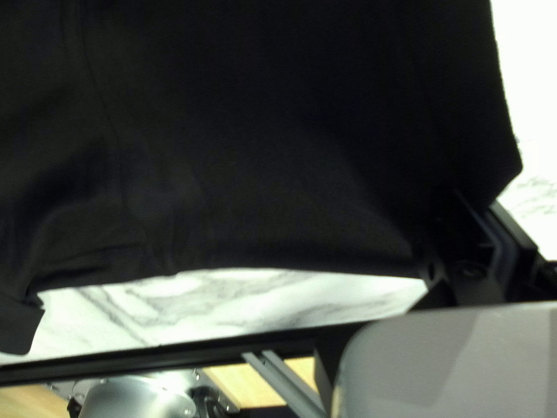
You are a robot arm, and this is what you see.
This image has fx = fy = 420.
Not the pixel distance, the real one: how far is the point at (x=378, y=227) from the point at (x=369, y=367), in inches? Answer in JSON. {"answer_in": 6.1}
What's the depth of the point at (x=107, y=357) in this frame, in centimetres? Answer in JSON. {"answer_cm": 38.6}
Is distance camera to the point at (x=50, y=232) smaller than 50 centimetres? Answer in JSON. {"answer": true}
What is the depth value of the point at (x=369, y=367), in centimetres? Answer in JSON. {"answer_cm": 6.8}
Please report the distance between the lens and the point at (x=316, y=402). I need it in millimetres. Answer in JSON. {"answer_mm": 295}
